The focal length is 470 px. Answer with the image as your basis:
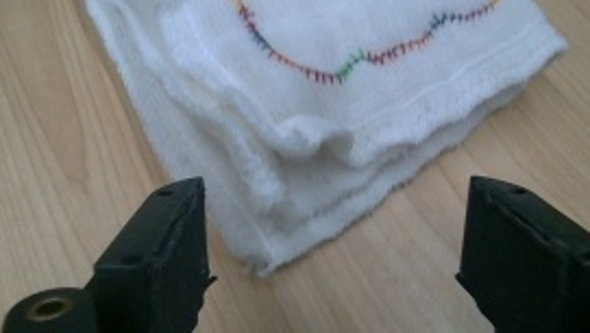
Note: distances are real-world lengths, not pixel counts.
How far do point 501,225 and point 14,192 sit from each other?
137mm

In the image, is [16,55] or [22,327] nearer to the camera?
[22,327]

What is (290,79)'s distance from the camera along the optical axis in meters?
0.142

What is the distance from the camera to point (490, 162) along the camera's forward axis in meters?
0.166

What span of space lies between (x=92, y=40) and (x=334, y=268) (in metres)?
0.120

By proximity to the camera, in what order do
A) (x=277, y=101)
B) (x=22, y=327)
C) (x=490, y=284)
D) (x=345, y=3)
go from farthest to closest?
(x=345, y=3) > (x=277, y=101) > (x=490, y=284) > (x=22, y=327)

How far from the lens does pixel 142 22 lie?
0.162 m

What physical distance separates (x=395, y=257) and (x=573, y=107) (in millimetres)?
97

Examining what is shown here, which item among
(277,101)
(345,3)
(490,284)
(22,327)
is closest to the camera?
(22,327)

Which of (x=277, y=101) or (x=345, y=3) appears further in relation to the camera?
(x=345, y=3)

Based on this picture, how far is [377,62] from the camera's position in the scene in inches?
6.23

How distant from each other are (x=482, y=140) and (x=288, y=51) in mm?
77

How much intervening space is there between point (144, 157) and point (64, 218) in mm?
30

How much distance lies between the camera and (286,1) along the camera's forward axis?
0.154 m

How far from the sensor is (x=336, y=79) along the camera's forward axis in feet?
0.490

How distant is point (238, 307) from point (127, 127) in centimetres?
7.1

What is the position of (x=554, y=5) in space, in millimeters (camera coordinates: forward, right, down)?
(206, 113, -70)

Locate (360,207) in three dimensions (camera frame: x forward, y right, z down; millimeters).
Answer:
(152, 21, 13)

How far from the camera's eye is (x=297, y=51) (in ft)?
0.484

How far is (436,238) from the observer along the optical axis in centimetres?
15.1

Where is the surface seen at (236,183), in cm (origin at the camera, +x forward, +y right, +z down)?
(14.7, -1.8, 0.5)

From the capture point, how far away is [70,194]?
14.6 centimetres

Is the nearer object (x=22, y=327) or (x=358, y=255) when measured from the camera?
(x=22, y=327)
